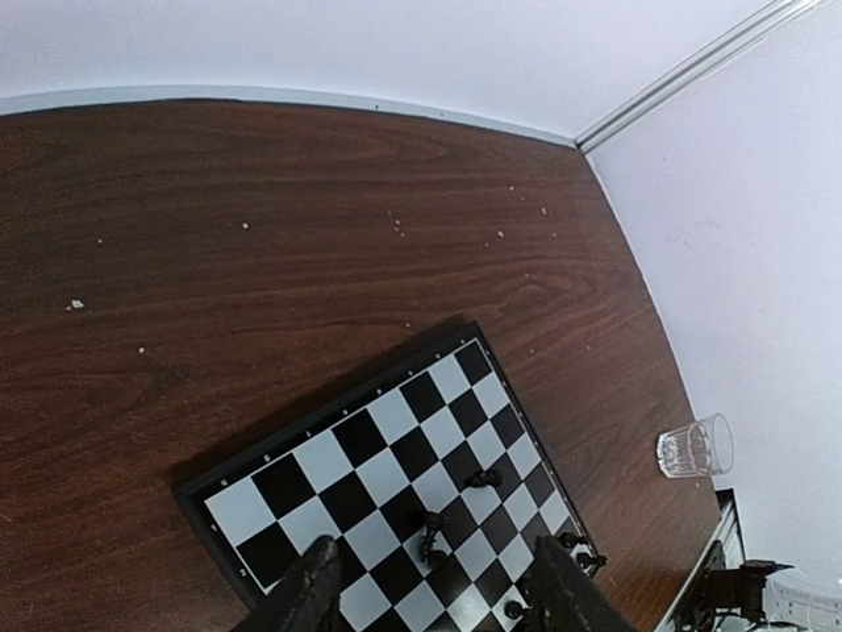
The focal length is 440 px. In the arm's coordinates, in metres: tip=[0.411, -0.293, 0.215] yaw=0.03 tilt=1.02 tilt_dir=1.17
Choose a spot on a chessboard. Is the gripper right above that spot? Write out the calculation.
Chessboard: pixel (392, 454)
Going straight down, the gripper lands at: (261, 531)
Offset right in the image: about 0.087 m
Offset up in the image: about 0.061 m
Image right, in the arm's axes = (cos(yaw), sin(yaw)) = (cos(0.03), sin(0.03)) = (1.000, 0.030)
Image up, in the arm's axes = (-sin(yaw), cos(yaw)) = (-0.030, 1.000)
Move = offset right * image right + offset up * image up = 0.087 * (1.000, 0.030) + 0.061 * (-0.030, 1.000) = (0.085, 0.064) m
Goal = tip + move = (0.411, -0.293) + (0.085, 0.064) = (0.496, -0.229) m
Length of the move = sqrt(0.085^2 + 0.064^2) = 0.106 m
Lined up (within 0.02 m)? 0.106 >= 0.02, so no
